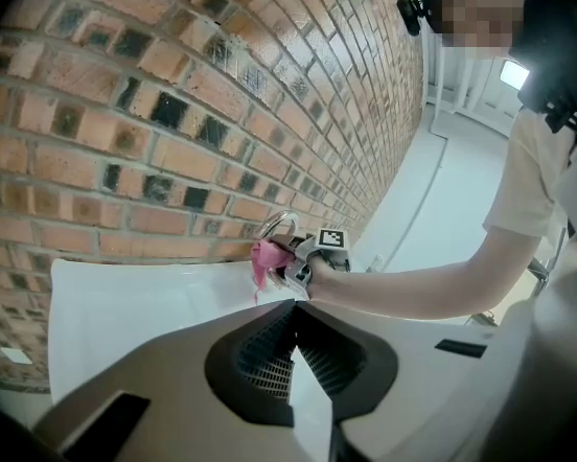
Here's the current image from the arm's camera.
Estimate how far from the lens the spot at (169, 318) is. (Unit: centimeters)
It's about 24.9 centimeters away.
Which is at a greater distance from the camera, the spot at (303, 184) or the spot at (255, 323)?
That's the spot at (303, 184).
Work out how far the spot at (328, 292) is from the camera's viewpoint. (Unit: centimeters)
I'd estimate 27.7 centimeters.
